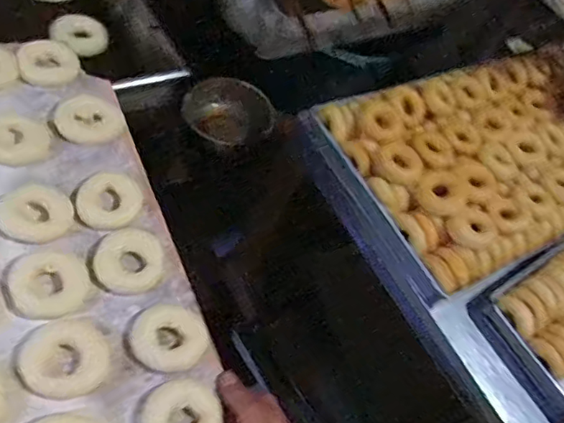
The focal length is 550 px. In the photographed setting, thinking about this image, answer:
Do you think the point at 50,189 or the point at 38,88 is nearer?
the point at 50,189

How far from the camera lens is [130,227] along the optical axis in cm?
60.7

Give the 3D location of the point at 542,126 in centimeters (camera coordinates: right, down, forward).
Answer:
(47.8, -15.7, 97.4)

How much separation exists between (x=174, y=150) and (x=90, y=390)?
29.76 inches

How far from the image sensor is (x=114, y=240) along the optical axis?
58.5 cm

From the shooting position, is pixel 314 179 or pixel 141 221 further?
pixel 314 179

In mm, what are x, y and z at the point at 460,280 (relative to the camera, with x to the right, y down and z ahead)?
(251, 97, 755)

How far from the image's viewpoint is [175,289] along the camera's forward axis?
0.579 m

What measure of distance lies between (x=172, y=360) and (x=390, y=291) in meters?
0.419

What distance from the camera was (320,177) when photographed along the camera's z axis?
0.923 m

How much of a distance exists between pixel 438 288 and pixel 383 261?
0.109m

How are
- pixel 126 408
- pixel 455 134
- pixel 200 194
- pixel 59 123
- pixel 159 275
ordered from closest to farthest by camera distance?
pixel 126 408 < pixel 159 275 < pixel 59 123 < pixel 455 134 < pixel 200 194

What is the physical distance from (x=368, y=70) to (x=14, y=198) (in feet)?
2.523

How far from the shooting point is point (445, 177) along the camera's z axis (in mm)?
850

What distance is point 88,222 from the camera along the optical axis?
1.953ft

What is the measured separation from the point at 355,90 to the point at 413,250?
520mm

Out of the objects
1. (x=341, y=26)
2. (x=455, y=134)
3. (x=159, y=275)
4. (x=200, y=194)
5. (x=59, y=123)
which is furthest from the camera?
(x=200, y=194)

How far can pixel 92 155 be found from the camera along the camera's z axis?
0.639 meters

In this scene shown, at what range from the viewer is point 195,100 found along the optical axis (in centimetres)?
116.0

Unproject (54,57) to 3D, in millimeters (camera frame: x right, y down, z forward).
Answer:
(-279, -190, 698)

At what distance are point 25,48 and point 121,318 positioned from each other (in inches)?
14.24

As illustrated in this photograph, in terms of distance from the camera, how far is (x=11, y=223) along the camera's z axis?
57.3 centimetres

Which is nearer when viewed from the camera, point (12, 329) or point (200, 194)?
point (12, 329)
